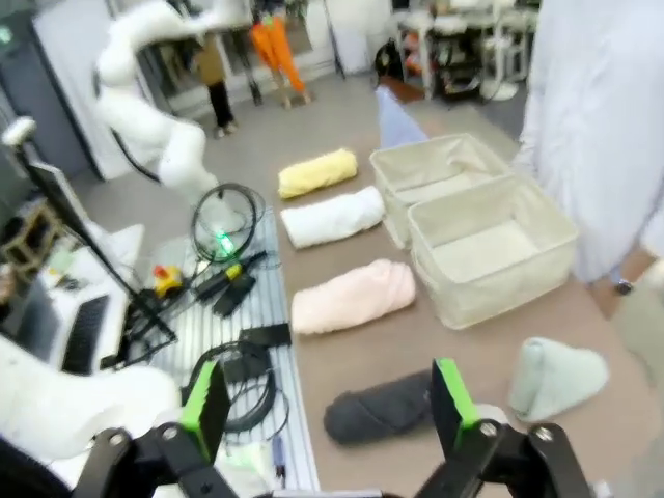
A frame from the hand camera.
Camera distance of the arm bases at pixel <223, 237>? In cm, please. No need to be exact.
113 centimeters or so.
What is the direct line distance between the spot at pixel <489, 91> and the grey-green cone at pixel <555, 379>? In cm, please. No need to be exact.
About 326 centimeters, straight-line.
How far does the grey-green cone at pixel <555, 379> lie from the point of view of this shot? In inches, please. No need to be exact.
Close to 17 inches.
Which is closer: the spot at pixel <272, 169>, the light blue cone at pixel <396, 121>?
Looks like the light blue cone at pixel <396, 121>.
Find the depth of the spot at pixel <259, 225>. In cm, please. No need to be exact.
Its depth is about 123 centimeters.
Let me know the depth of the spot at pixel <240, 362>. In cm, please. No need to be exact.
I'd estimate 87 centimeters.
